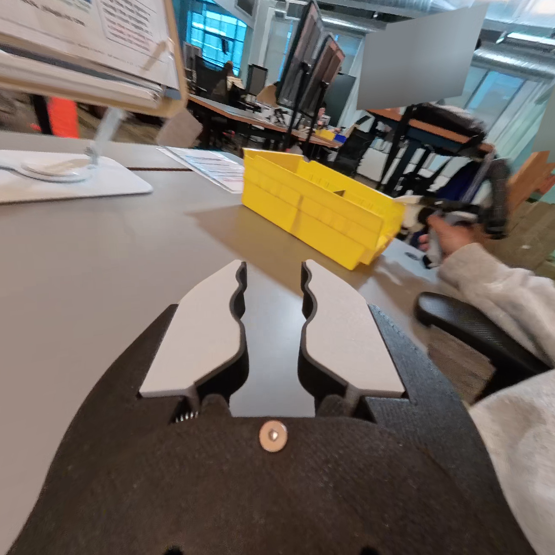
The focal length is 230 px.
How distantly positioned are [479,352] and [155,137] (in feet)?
14.111

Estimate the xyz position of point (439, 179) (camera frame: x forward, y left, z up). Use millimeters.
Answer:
(3763, -2623, 1577)

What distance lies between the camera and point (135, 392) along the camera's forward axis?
0.062 metres

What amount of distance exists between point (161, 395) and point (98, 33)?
409 mm

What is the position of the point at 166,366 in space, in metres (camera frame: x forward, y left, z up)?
(0.069, 0.033, -0.026)

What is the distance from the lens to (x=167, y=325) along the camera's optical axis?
8.3 centimetres

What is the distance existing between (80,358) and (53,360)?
1.5 cm

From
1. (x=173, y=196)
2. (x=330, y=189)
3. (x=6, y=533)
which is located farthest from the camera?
(x=330, y=189)

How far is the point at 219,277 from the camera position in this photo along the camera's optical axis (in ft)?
0.361

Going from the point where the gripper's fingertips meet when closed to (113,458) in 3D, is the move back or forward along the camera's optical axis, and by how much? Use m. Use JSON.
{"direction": "back", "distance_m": 0.095}

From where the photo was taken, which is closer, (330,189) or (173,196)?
(173,196)

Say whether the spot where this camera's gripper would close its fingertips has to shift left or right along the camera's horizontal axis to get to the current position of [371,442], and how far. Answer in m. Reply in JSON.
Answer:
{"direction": "right", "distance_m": 0.021}

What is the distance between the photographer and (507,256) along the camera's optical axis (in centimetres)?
340.1

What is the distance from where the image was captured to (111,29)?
27.5 centimetres

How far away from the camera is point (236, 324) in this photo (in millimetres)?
83

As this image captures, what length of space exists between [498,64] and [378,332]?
6.927 metres

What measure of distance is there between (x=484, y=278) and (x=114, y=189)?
0.590 meters

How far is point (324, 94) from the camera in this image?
126.7cm

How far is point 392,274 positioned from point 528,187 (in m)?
2.600

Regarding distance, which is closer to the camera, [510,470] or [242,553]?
[242,553]

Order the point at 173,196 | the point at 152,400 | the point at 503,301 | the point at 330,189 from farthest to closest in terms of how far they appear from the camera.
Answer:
the point at 330,189
the point at 173,196
the point at 503,301
the point at 152,400

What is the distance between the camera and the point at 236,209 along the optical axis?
0.462m

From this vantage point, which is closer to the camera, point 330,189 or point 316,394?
point 316,394

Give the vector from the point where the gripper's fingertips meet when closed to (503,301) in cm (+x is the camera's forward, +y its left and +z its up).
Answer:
(18.1, -31.7, -4.2)

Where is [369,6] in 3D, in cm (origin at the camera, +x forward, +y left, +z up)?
(406.6, -161.3, 473.8)

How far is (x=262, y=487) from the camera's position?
0.043 m

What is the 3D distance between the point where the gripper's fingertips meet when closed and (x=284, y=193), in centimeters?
30.1
